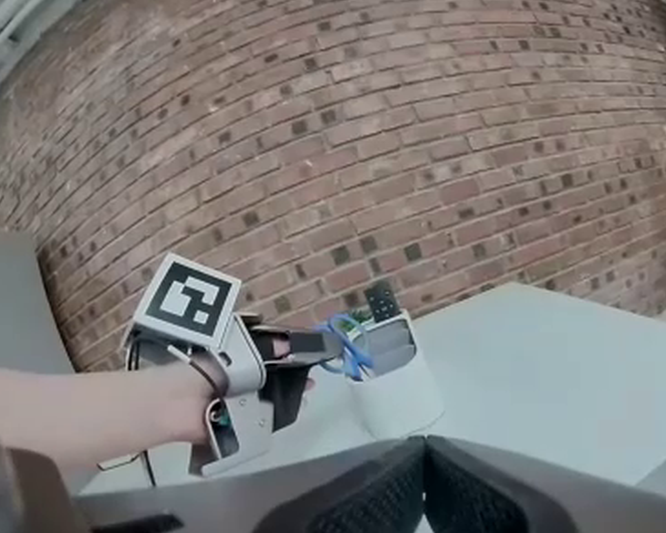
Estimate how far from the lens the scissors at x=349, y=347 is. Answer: 0.315 meters.
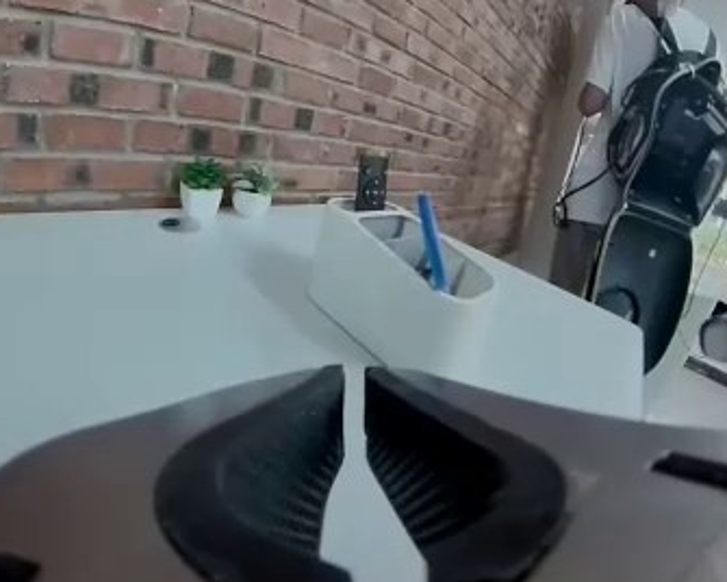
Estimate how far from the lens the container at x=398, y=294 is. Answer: 0.261 meters.
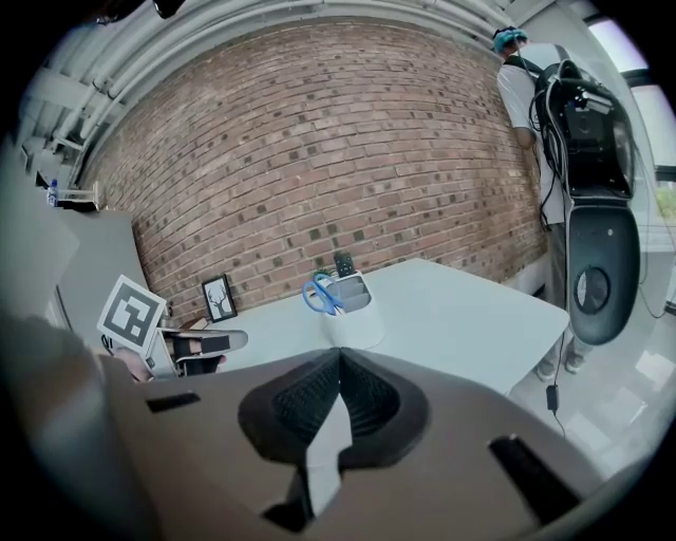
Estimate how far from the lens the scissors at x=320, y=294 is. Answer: 0.288 meters.
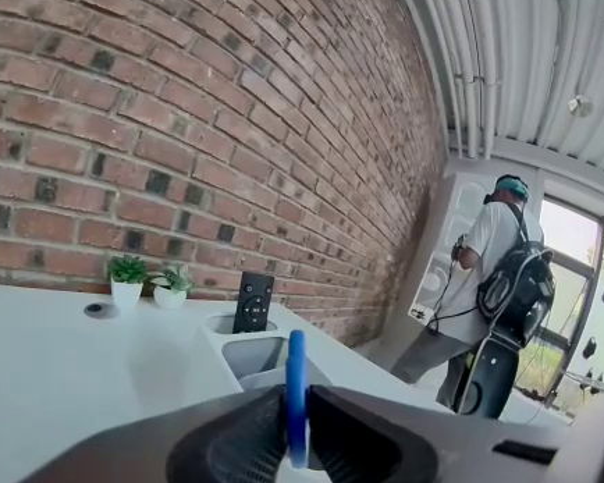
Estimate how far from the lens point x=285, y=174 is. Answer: 0.599 meters.
